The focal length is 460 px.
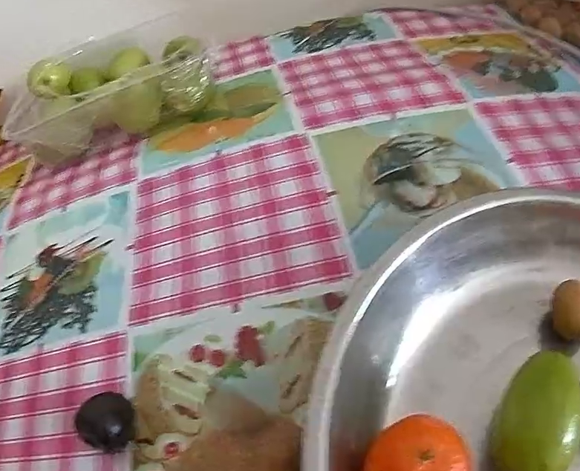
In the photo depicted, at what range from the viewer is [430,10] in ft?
1.381

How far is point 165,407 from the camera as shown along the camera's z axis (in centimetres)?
20.0

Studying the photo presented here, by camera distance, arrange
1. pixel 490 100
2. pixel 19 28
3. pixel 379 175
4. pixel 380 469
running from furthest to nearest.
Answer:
pixel 19 28, pixel 490 100, pixel 379 175, pixel 380 469

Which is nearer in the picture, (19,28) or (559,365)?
(559,365)

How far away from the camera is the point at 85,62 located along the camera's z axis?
403 mm

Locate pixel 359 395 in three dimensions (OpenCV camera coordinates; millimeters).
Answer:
(28, 61, 169)

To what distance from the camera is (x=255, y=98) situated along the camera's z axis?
0.362 m

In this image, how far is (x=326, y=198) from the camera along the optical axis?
270 mm

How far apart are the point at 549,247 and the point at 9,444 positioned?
0.310 meters

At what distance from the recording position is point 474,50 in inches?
14.21

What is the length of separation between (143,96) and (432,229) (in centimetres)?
24.1

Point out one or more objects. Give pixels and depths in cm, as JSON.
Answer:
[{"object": "steel tray", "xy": [562, 214], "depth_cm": 20.1}]

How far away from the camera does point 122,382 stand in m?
0.212

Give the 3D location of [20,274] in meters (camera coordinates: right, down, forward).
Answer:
(-0.192, 0.021, 0.286)

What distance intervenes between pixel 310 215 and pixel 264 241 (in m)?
0.031

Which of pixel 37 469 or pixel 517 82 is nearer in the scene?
pixel 37 469

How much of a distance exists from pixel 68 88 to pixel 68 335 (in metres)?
0.275

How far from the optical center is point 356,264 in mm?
235
